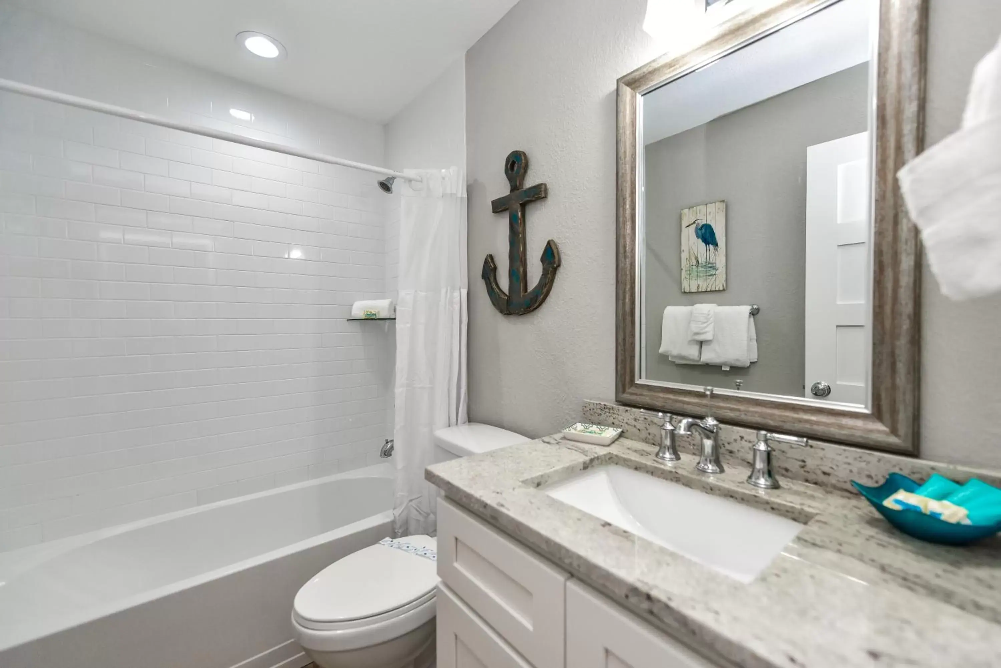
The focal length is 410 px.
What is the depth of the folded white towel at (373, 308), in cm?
229.1
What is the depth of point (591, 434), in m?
1.16
